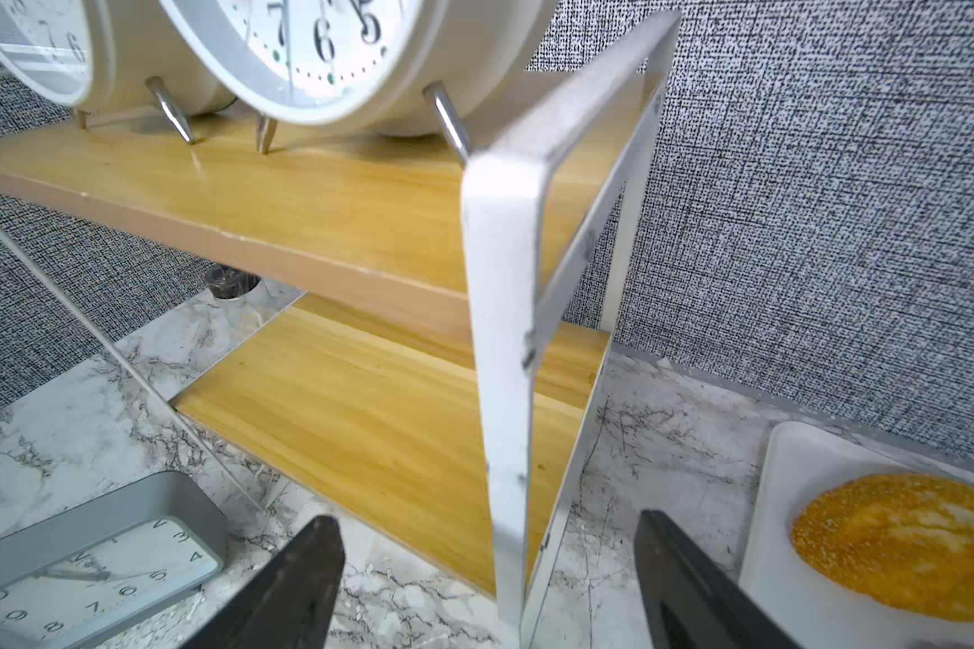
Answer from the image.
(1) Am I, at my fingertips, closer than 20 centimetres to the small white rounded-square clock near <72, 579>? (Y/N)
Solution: N
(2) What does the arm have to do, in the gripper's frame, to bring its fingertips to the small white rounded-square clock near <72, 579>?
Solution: left: 32.1 centimetres / down: 20.5 centimetres / forward: 11.0 centimetres
